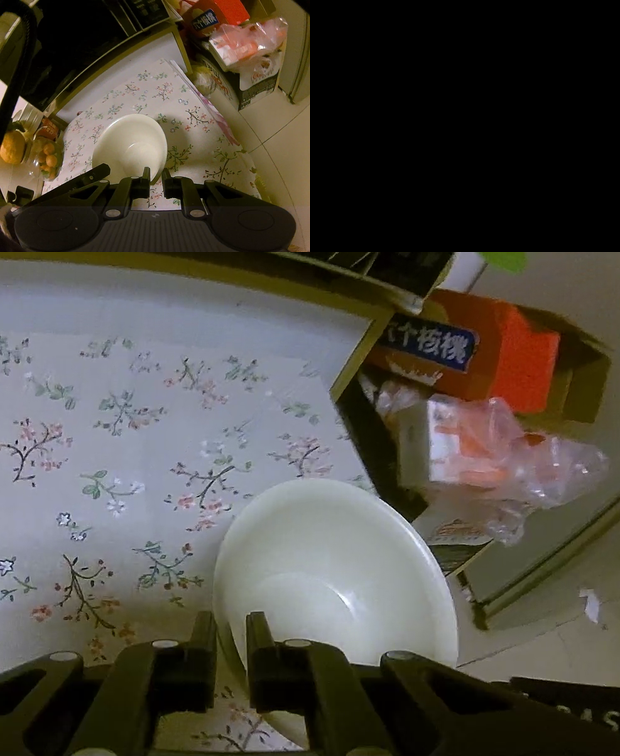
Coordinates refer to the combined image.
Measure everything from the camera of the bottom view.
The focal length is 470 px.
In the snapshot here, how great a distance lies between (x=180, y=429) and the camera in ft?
1.081

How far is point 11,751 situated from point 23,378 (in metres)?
0.314

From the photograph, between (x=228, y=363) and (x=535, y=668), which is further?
(x=535, y=668)

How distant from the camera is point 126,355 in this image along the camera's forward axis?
34.8 centimetres

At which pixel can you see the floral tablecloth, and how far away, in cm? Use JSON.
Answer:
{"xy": [14, 465], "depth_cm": 24.3}

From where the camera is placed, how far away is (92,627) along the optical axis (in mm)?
213

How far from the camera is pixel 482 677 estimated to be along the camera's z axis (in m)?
0.772

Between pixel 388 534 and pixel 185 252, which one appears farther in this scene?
pixel 185 252

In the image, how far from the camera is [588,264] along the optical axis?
0.589m

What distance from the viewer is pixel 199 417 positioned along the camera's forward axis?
0.349 metres

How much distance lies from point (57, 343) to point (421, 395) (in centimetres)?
46.8

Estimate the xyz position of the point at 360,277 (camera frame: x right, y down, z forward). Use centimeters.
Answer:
(4.8, -19.0, 36.0)

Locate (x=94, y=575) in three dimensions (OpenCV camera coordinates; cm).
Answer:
(-11.5, 3.9, 22.9)

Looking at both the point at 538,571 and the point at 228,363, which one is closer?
the point at 228,363

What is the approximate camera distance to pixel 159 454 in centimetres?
30.4

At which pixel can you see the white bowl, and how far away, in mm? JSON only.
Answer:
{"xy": [335, 578], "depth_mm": 226}

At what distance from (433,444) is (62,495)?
15.35 inches

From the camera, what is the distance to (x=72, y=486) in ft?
0.842

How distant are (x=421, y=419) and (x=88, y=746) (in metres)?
0.507
